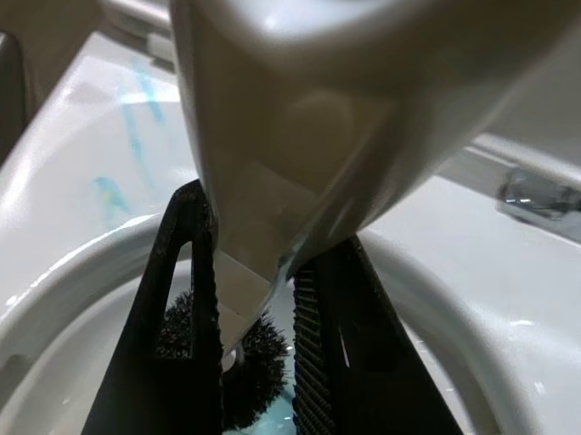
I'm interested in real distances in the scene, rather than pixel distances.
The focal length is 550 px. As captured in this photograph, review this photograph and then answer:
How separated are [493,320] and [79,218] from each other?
0.716ft

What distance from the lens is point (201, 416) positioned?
7.2 centimetres

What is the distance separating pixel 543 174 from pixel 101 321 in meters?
0.256

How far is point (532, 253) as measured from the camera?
30.4 cm

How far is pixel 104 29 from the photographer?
0.329 meters

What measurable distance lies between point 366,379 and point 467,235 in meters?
0.239

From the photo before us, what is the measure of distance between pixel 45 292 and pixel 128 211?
0.202 ft

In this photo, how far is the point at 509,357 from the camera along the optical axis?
0.922 feet

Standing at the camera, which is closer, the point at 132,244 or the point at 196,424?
the point at 196,424

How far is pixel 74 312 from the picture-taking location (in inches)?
11.94

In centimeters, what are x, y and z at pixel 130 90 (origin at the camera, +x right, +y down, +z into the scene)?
(-9.6, -7.7, 31.6)

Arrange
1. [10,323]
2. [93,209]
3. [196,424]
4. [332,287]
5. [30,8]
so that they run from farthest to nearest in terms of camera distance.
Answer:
1. [30,8]
2. [93,209]
3. [10,323]
4. [332,287]
5. [196,424]

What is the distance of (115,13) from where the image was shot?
30.7 cm

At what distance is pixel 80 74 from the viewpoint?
31.8 centimetres

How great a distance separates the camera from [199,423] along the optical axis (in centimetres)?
7.1

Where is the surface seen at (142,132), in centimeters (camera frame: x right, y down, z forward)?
(-8.6, -5.0, 30.7)

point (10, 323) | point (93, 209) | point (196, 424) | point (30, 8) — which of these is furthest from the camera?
point (30, 8)

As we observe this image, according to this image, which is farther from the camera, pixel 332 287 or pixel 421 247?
pixel 421 247

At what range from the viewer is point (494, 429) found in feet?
1.006

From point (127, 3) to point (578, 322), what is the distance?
0.286m

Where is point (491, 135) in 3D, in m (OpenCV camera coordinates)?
(0.093, -0.039, 0.279)

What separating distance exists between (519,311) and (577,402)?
0.047 meters

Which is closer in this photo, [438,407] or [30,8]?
[438,407]
